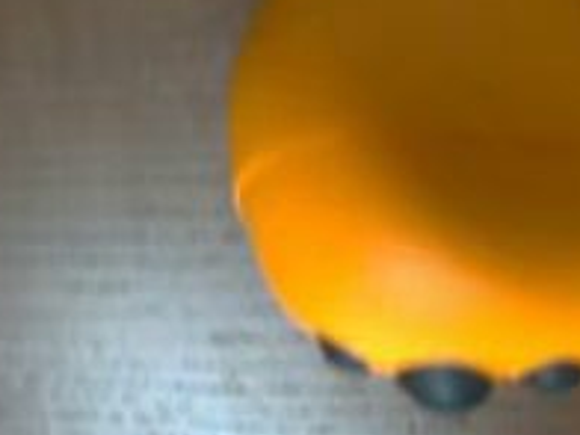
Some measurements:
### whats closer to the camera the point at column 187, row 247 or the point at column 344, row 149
point at column 344, row 149

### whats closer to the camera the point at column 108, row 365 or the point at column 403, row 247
point at column 403, row 247

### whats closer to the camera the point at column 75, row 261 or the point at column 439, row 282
point at column 439, row 282

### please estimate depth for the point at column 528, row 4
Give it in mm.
123

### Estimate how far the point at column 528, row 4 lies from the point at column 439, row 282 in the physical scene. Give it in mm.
38

